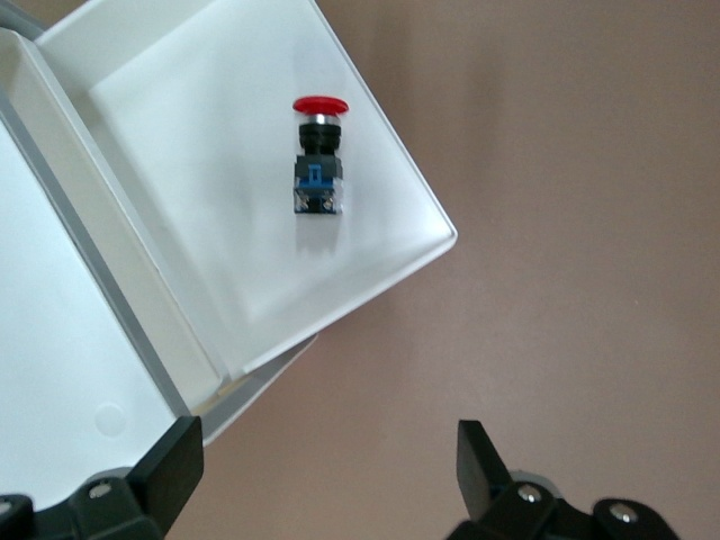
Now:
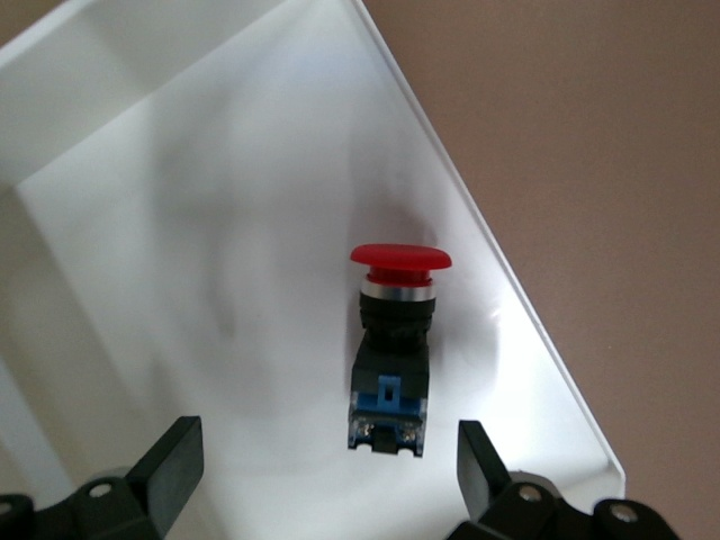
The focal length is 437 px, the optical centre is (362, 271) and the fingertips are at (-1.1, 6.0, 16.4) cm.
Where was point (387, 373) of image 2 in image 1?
[313, 163]
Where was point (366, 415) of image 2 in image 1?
[303, 190]
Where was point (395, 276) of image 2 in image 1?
[316, 111]
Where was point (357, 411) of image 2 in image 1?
[298, 188]
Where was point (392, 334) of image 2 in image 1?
[315, 143]
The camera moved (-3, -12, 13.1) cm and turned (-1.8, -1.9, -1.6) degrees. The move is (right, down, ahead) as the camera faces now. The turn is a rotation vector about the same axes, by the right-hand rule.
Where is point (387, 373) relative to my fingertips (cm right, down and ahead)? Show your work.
Same point in image 1: (313, 163)
Lens distortion: small
With the camera's turn undone = (313, 163) rotated by (1.8, 1.9, 1.6) degrees = (331, 148)
Shift in y = 148 − 373 = -225 px
Pixels from centre = 148 − 271 = -123 px
Depth = (focal length × move down − pixels from centre × move ahead) ÷ shift = (437 × (-12) − (-123) × 13.1) ÷ (-225) = (-5244 − (-1611.3)) ÷ (-225) = -3632.7 ÷ (-225) = 16.1 cm
Right of the camera = (x − centre x) × depth ÷ focal length = (387 − 362) × 16.1 ÷ 437 = 0.9 cm
Down from the camera = (y − centre y) × depth ÷ focal length = (373 − 271) × 16.1 ÷ 437 = 3.8 cm
From the fingertips = (right, down, depth) − fingertips = (0.9, 3.8, 16.1) − (-1.1, 6.0, 16.4) = (2.0, -2.2, -0.3) cm
Would the fingertips close on that exact spot? no
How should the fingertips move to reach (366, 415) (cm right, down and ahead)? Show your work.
Same point in image 1: (303, 190)
Lens distortion: small
With the camera's turn undone = (303, 190) rotated by (1.8, 1.9, 1.6) degrees = (320, 175)
Shift in y = 175 − 415 = -240 px
Pixels from centre = 175 − 271 = -96 px
Depth = (focal length × move down − pixels from centre × move ahead) ÷ shift = (437 × (-12) − (-96) × 13.1) ÷ (-240) = (-5244 − (-1257.6)) ÷ (-240) = -3986.4 ÷ (-240) = 16.6 cm
Right of the camera = (x − centre x) × depth ÷ focal length = (366 − 362) × 16.6 ÷ 437 = 0.2 cm
Down from the camera = (y − centre y) × depth ÷ focal length = (415 − 271) × 16.6 ÷ 437 = 5.5 cm
From the fingertips = (right, down, depth) − fingertips = (0.2, 5.5, 16.6) − (-1.1, 6.0, 16.4) = (1.3, -0.5, 0.2) cm
Would the fingertips close on that exact spot? yes
